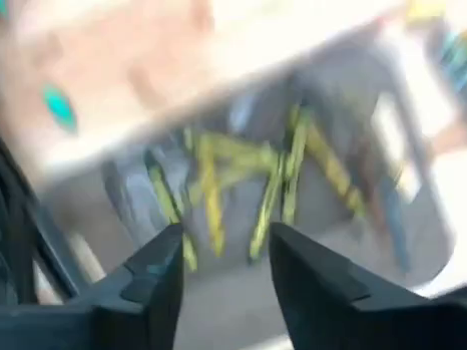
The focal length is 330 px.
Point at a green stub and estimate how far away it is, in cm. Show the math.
Pixel: (58, 103)
Endpoints: (49, 86), (71, 130)
Size in the image = sqrt((71 - 49)^2 + (130 - 86)^2) = 49 px
Real size: about 3.5 cm
Depth = focal length * real size / size in the image = 330 * 3.5 / 49 = 23.6 cm
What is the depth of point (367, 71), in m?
0.226
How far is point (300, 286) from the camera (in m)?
0.081
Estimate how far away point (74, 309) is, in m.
0.035
